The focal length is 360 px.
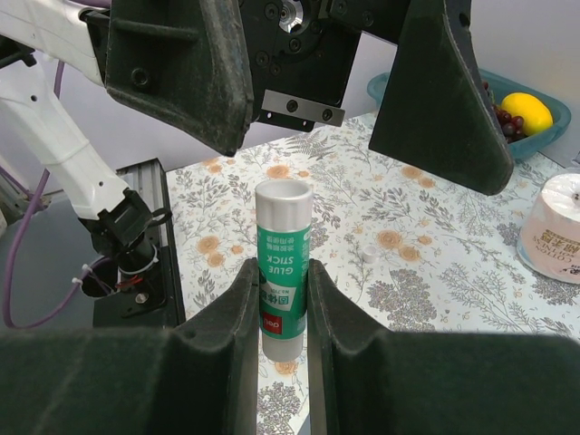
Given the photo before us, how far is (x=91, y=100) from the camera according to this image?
0.69 meters

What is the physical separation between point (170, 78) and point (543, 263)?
0.53 metres

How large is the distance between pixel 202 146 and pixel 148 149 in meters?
0.12

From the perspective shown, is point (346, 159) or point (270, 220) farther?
point (346, 159)

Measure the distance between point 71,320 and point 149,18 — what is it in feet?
1.83

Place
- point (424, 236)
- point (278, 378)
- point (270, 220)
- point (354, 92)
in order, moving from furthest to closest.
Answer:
1. point (354, 92)
2. point (424, 236)
3. point (278, 378)
4. point (270, 220)

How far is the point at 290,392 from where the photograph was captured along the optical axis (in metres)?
0.42

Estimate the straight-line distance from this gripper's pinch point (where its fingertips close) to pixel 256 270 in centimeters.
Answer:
2.3

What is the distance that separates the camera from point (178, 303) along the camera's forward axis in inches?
20.91

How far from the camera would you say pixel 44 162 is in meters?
0.43

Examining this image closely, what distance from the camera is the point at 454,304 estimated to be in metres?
0.48

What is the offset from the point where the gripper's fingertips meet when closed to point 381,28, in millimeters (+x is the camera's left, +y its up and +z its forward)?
(-43, 108, 14)

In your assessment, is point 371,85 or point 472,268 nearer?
point 472,268

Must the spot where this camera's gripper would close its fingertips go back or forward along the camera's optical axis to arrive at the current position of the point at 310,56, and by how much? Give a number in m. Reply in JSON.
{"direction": "forward", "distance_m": 0.020}

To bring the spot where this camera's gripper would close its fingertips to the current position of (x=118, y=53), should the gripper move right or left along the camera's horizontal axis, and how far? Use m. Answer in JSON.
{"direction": "left", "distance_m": 0.056}

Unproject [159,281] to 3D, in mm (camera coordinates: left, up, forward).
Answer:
(207, -94, 560)

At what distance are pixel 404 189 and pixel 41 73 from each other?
1.840 feet

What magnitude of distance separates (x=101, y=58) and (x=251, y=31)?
168mm

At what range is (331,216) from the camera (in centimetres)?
62.7

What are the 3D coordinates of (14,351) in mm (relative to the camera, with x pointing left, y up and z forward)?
(26, -12, 33)

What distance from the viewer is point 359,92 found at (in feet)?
2.83

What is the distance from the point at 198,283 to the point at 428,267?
0.35 m

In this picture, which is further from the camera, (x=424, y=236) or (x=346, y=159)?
(x=346, y=159)

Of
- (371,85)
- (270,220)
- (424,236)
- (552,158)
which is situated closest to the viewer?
(270,220)

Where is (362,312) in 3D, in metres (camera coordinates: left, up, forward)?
(-0.018, -0.023, 0.088)

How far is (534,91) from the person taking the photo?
677mm

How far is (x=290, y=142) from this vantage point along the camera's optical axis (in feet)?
2.66
